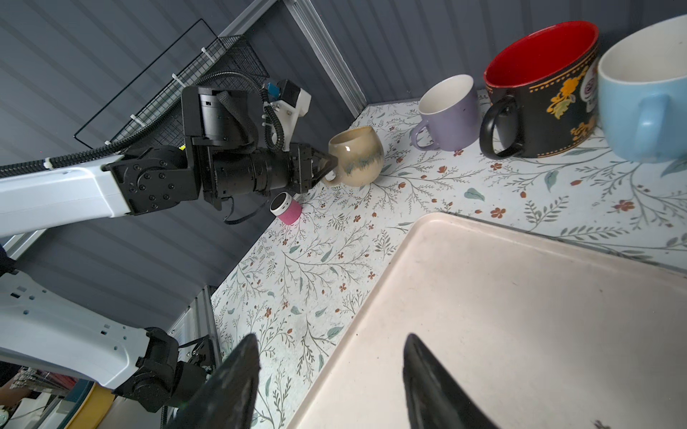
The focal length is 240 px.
Does the purple mug located at (459, 103) appear on the left or right relative to the tool tip?
right
What's the depth of the tray located at (552, 325) in this frame?
about 222 mm
How far in front of the end effector tip, along its axis, is the purple mug located at (459, 103)?
about 328 mm
Is the beige mug located at (356, 148) still farther away than 200 mm along the line the tool tip is pointing?
yes
Is the tray located at (552, 325) positioned to the left or right of the gripper in this frame?
right
